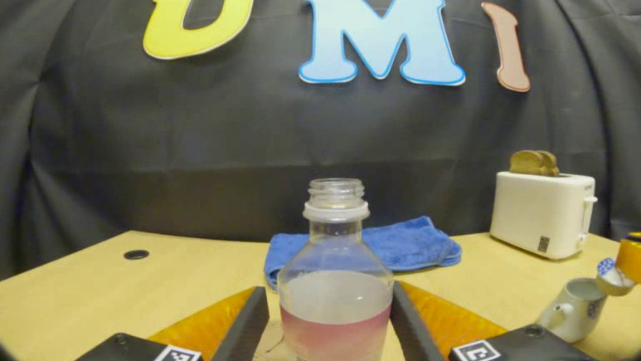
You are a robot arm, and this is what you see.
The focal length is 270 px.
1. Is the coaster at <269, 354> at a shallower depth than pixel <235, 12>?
yes
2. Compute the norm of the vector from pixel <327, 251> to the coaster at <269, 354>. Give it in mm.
Best guess: 199 millimeters.
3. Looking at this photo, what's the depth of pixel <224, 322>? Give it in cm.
10.3 centimeters from the camera.
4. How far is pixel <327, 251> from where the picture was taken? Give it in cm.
12.8 centimeters from the camera.
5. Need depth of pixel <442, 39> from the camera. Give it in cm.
50.0 centimeters from the camera.
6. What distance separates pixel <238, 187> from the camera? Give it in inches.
Roughly 22.1 inches from the viewpoint.
